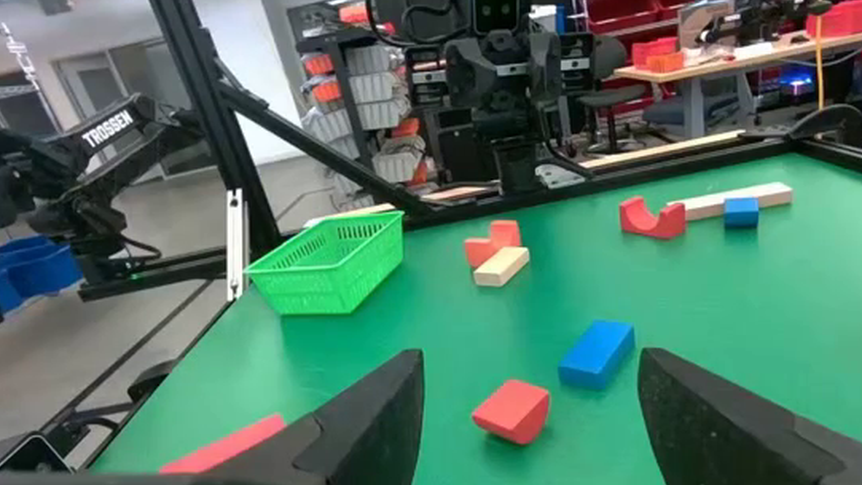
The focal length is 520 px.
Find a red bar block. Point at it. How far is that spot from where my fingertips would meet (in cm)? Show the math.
Where the fingertips would meet: pixel (530, 369), depth ≈ 10.9 cm
Red bar block: pixel (512, 415), depth ≈ 29.0 cm
Ahead = object depth - fingertip depth = 29.0 - 10.9 = 18.1 cm
Right of the fingertips ≈ 0.7 cm
Down from the fingertips ≈ 5.7 cm
Straight-line distance = √(ahead² + right² + down²) = √(18.1² + 0.7² + 5.7²) = 19.0 cm
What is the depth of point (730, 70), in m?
2.198
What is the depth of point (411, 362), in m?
0.096
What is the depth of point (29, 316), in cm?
354.4
